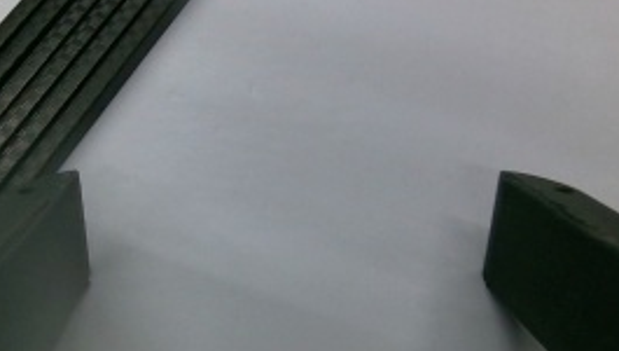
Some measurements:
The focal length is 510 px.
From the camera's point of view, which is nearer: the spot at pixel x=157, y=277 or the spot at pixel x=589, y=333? the spot at pixel x=589, y=333
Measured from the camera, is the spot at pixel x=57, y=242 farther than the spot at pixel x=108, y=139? no
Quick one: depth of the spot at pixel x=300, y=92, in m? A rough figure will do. 0.12 m
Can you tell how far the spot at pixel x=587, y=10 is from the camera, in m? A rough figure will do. 0.15 m
